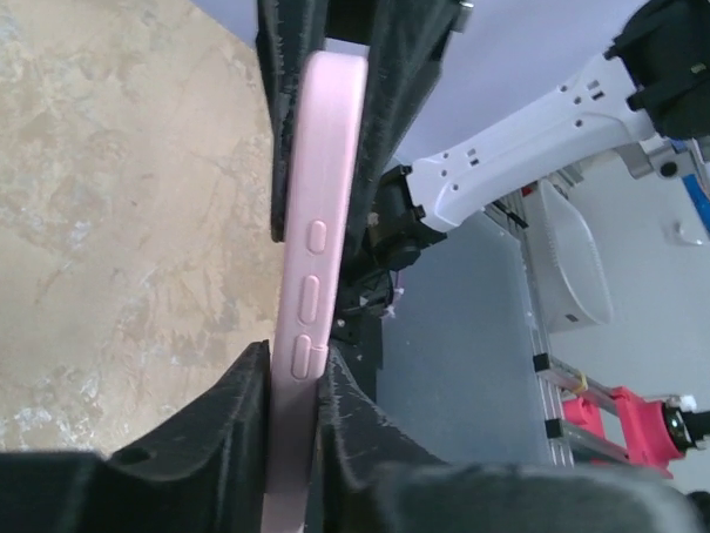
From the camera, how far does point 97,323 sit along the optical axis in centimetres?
37.0

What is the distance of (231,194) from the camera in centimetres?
52.8

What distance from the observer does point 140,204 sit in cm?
44.0

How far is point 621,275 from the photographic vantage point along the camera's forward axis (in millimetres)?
2383

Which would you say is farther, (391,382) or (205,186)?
(391,382)

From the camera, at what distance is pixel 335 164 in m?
0.098

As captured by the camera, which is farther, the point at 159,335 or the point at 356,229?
the point at 159,335

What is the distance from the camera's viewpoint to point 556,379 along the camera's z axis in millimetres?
897

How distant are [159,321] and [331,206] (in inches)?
13.83

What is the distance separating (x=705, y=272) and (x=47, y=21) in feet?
8.883

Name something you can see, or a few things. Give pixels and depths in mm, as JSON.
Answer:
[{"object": "phone case", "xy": [319, 162], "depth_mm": 98}]

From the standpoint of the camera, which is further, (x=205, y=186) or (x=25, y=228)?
(x=205, y=186)

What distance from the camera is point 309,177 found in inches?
3.88

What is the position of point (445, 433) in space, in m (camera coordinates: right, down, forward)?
(0.110, 0.206, 0.626)

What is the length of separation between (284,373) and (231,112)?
0.526 metres

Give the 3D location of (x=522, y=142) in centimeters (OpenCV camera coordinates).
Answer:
(14.1, -10.5, 43.8)

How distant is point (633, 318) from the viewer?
2288 millimetres

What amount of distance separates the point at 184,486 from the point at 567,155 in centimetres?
44.0
